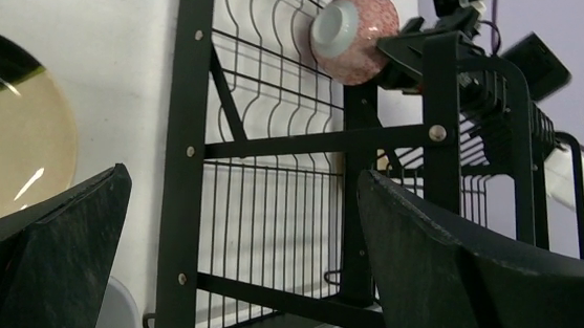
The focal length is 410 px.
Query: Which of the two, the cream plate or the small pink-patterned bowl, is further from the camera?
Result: The small pink-patterned bowl.
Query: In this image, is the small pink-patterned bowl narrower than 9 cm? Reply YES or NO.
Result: NO.
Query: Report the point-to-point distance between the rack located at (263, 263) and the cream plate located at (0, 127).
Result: 29.6 cm.
